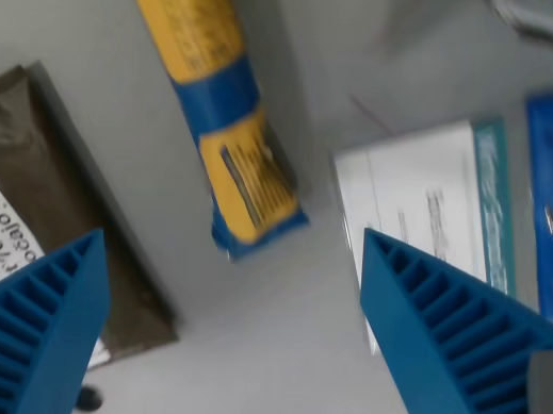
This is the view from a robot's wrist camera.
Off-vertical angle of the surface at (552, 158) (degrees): 83
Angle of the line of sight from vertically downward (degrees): 22
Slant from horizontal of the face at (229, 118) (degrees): 12
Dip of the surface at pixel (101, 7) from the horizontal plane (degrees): 0
